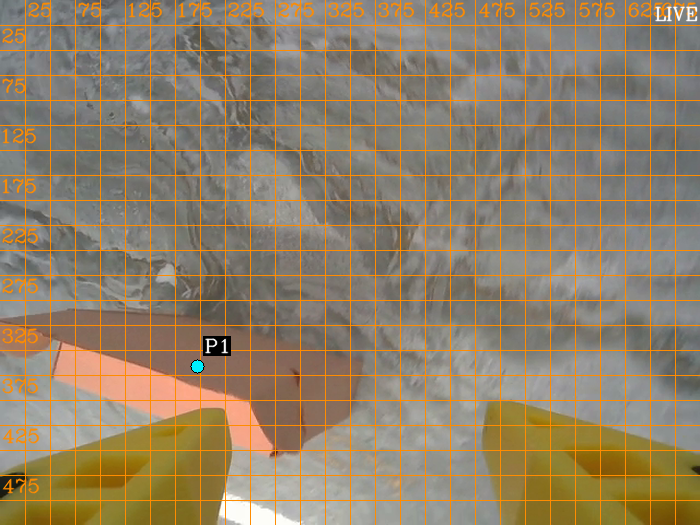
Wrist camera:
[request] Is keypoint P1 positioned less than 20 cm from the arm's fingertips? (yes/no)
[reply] yes
